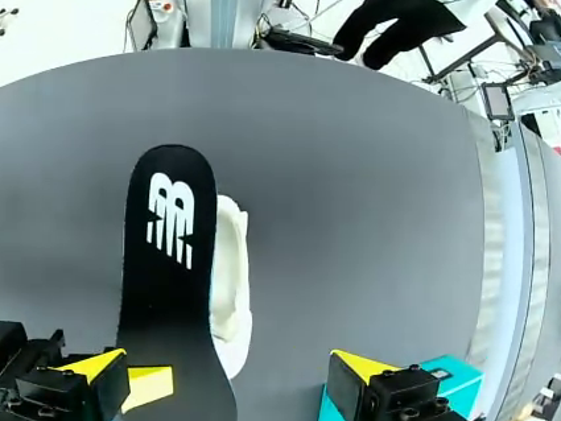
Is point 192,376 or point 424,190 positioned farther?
point 424,190

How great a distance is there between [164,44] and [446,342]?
132.8cm

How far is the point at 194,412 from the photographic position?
151 millimetres

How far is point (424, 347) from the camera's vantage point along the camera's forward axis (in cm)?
53.3

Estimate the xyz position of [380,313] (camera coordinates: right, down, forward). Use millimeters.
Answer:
(208, 196, 509)

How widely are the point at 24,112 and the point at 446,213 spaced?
3.132ft

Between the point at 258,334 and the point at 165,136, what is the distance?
1.244 ft

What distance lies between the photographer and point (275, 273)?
46.4 cm

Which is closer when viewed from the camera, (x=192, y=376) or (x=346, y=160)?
(x=192, y=376)

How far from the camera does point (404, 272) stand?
53.0 centimetres

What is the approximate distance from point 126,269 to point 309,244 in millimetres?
368

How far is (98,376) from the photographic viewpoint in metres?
0.06

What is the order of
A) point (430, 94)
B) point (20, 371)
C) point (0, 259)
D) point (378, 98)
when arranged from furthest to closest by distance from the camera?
point (430, 94) → point (378, 98) → point (0, 259) → point (20, 371)

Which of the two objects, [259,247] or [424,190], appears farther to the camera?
[424,190]

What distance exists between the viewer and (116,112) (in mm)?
423

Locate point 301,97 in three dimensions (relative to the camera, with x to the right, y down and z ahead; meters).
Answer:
(0.047, -0.220, 0.510)

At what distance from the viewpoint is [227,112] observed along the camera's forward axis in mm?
472

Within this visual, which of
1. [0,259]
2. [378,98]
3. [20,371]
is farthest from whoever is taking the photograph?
[378,98]

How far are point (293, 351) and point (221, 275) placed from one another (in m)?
0.23

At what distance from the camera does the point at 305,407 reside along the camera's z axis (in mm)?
454

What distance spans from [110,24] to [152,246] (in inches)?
69.32

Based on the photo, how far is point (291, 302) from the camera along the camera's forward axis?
466 mm

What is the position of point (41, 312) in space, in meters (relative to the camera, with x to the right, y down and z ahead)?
(-0.437, 0.177, 0.349)
